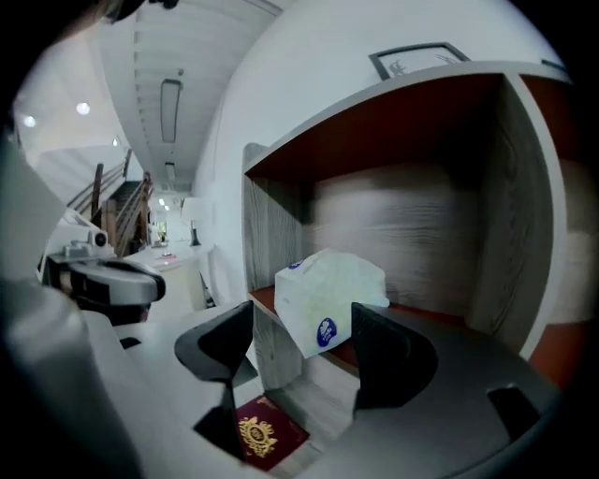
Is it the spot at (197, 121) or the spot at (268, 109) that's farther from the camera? The spot at (197, 121).
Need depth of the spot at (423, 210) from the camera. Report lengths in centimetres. 14.8 cm.
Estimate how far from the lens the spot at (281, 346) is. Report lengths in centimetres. 27.8 cm.
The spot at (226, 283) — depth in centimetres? 84.0 cm.
